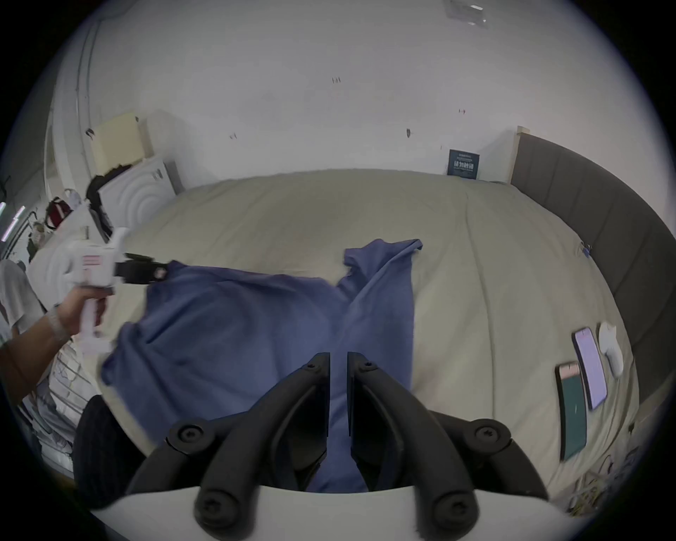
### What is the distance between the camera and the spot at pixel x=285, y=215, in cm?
53.5

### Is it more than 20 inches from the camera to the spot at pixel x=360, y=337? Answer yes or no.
no

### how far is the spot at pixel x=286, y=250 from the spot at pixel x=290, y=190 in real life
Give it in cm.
39.1

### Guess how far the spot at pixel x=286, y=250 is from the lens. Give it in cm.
41.0

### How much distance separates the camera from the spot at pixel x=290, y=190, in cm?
69.6

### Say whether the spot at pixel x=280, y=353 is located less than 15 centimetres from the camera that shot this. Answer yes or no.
no

